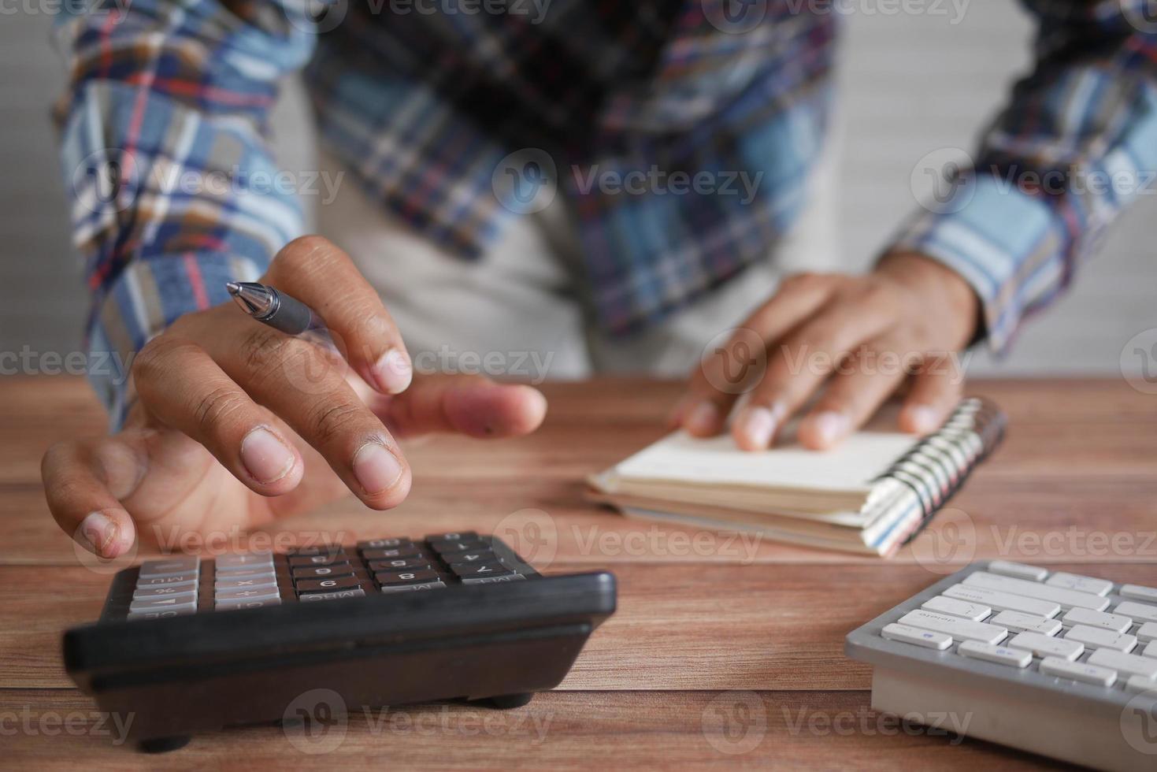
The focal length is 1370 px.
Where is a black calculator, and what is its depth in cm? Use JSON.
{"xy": [328, 630], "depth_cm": 34.1}
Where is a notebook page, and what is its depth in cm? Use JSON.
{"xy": [769, 464], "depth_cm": 53.2}
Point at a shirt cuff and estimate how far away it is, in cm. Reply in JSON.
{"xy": [994, 249], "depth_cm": 68.4}
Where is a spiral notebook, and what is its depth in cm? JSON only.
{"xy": [808, 484], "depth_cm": 49.4}
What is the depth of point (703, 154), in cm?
82.5
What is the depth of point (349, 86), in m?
0.810
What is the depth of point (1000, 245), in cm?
68.7
